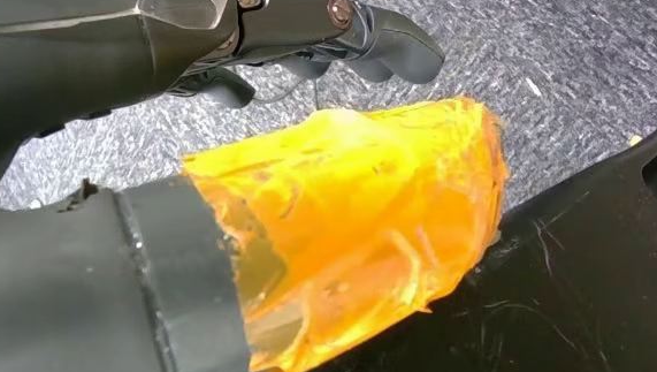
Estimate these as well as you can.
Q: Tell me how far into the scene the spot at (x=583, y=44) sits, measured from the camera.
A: 62cm
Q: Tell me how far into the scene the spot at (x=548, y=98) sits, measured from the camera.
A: 64cm
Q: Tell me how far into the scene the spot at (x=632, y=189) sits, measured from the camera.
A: 15cm
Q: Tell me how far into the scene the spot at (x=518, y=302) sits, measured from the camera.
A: 10cm
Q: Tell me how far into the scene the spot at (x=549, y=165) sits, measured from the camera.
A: 64cm
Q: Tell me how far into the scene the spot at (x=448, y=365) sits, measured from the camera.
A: 9cm
